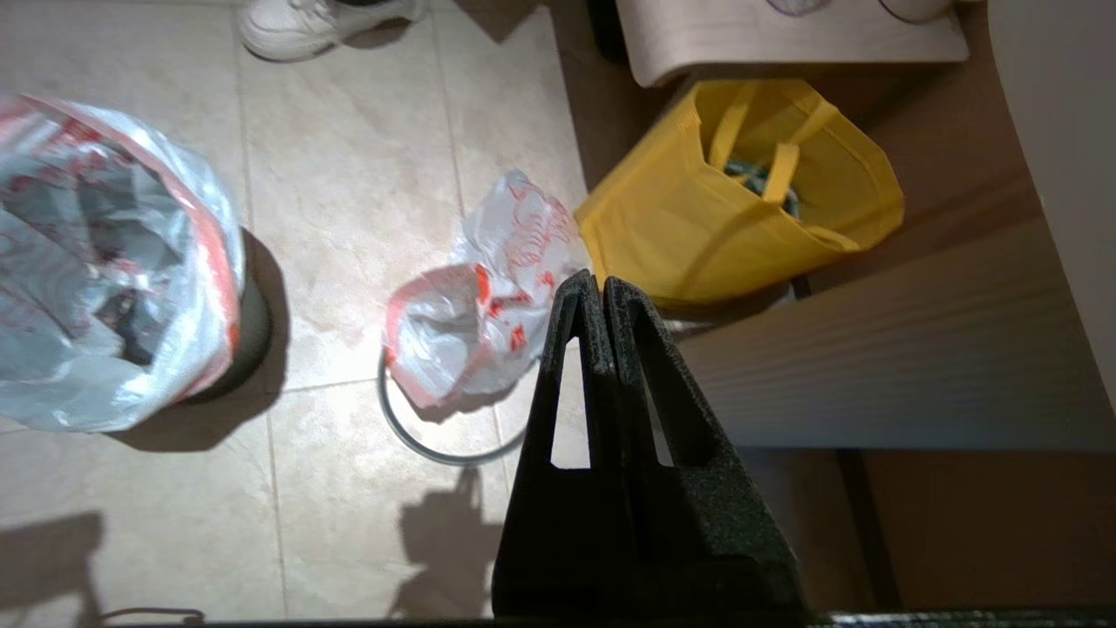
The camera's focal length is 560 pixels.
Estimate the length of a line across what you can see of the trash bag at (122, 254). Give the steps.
Real span ≈ 29.2 cm
Edges: (122, 113), (122, 429)
Span in pixels = 429 - 113 = 316 px
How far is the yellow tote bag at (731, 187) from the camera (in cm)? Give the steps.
Real span ≈ 25.5 cm
Edges: (694, 87), (768, 284)
Span in pixels = sqrt((768 - 694)^2 + (284 - 87)^2) = 210 px
Distance = focal length * real span / span in pixels = 560 * 25.5 / 210 = 68.0 cm
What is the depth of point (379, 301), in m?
0.828
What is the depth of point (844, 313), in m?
0.462
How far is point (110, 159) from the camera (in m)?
0.532
